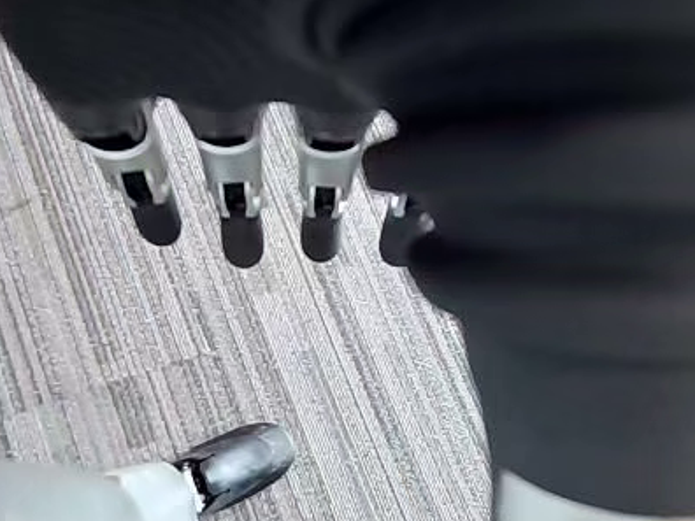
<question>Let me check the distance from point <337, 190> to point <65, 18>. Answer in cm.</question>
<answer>Around 9 cm, point to point.</answer>
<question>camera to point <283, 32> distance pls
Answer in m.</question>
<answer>Estimated at 0.07 m.</answer>
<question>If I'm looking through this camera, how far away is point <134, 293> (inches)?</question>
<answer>Depth: 21 in.</answer>
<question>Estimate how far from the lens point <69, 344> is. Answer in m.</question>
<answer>The depth is 0.50 m.</answer>
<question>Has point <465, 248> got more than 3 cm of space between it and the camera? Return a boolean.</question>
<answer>True</answer>
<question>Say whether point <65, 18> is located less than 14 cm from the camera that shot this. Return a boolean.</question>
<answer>True</answer>
